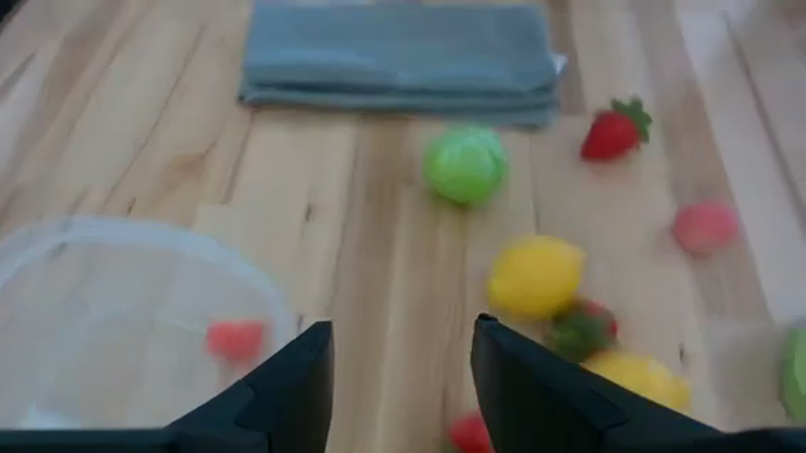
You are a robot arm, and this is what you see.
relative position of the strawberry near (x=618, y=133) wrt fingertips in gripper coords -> right: 161 mm / up: 31 mm / forward: 214 mm
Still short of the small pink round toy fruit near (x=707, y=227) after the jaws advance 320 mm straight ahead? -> no
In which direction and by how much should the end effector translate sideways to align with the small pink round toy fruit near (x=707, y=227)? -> right: 197 mm
